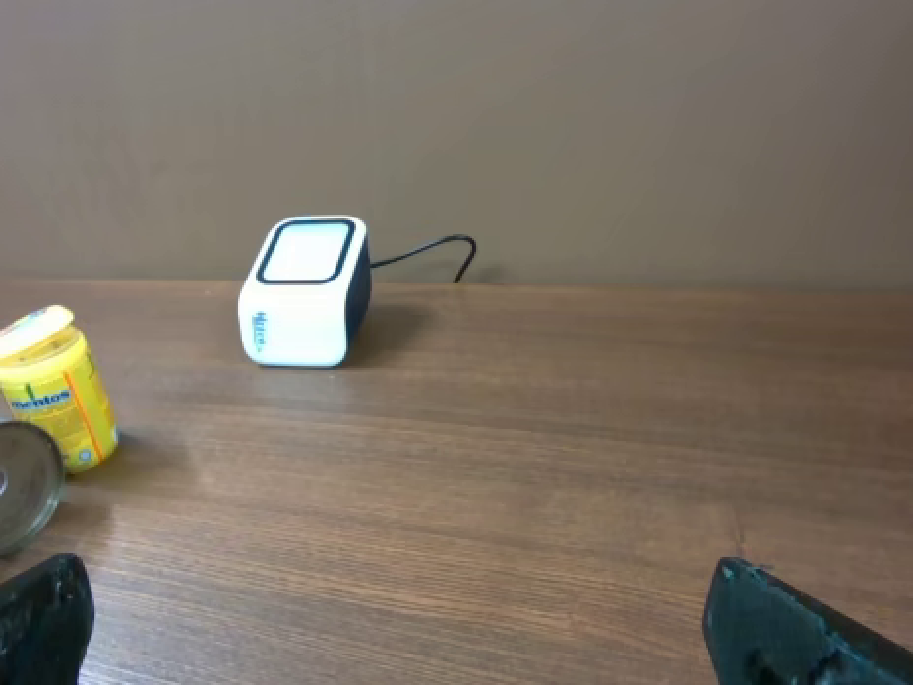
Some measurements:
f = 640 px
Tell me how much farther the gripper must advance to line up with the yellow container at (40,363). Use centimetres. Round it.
roughly 27 cm
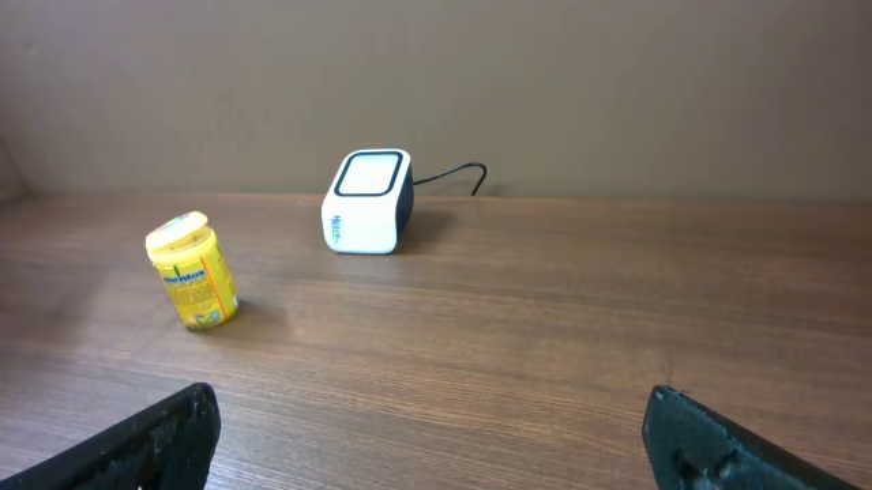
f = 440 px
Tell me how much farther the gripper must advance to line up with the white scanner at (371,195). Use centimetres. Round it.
roughly 41 cm
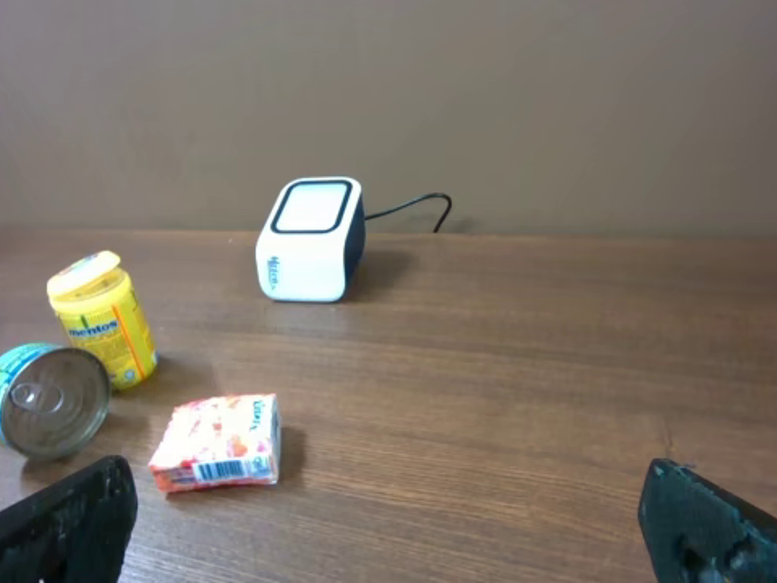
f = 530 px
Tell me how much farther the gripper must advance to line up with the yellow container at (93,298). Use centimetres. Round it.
roughly 27 cm
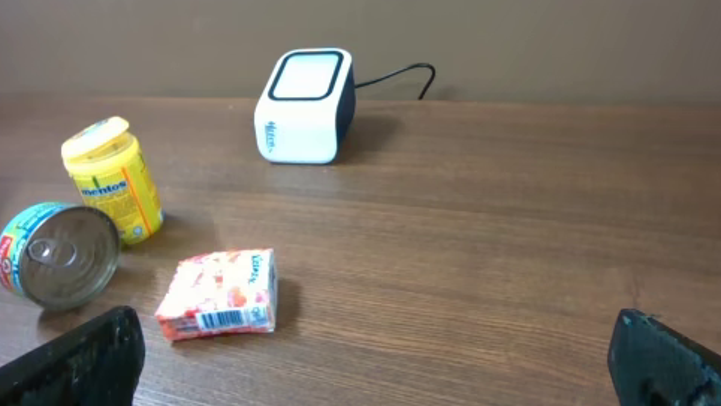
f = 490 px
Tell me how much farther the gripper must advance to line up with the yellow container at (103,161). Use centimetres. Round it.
roughly 27 cm
